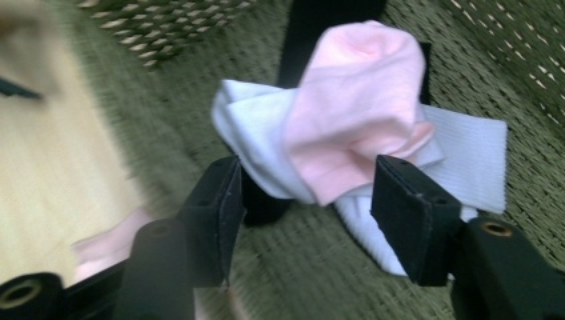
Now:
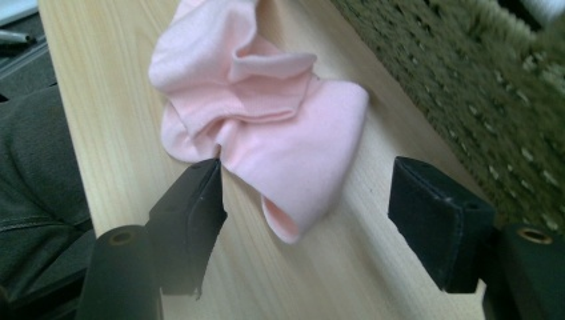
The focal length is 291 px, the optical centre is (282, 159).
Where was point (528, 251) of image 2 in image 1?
on the gripper
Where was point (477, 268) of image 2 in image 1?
on the gripper
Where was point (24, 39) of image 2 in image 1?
out of view
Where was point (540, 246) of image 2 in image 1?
on the gripper
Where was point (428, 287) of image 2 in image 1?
out of view
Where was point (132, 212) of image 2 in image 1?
out of view
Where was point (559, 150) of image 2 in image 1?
out of view
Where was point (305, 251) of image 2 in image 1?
out of view
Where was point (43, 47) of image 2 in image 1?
out of view
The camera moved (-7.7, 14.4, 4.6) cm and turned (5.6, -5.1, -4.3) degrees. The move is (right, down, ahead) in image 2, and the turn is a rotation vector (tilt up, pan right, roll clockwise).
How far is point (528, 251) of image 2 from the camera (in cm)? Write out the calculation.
Same point in image 1: it moves with the camera, so can't triangulate
Depth by eye: about 5.7 cm
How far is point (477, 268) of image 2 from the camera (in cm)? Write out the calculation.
Same point in image 1: it moves with the camera, so can't triangulate
Depth by eye: about 6.8 cm
